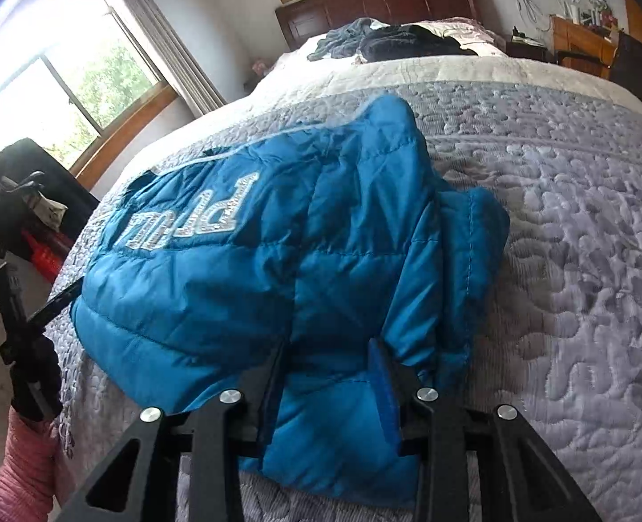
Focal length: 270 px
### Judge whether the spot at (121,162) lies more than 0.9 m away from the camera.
Yes

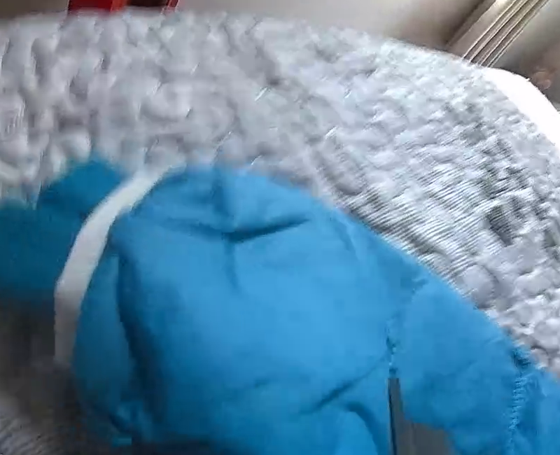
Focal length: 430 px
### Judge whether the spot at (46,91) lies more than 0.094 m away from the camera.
Yes

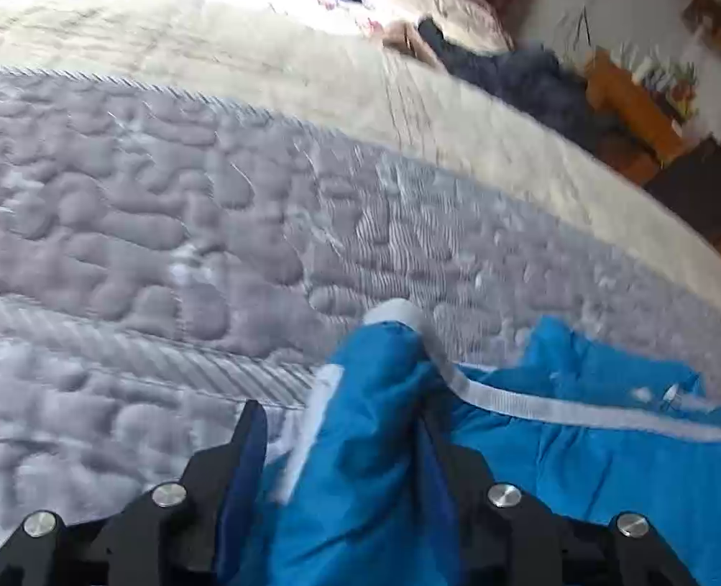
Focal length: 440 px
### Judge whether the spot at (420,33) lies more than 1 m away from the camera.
No

